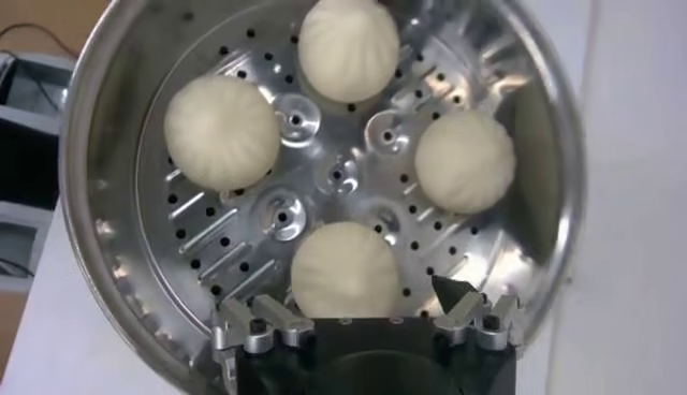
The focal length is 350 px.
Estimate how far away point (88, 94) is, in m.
0.18
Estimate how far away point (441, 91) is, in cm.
27.7
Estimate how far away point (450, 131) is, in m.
0.24
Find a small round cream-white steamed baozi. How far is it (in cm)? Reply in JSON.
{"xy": [222, 137], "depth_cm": 20.9}
